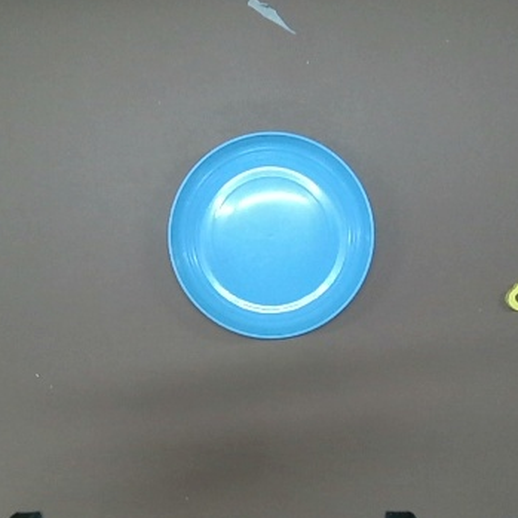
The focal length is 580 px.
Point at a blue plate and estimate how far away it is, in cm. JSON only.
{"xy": [272, 218], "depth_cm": 56.9}
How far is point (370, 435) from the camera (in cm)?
59.8
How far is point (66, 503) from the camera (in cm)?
60.6
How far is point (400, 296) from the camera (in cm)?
58.3
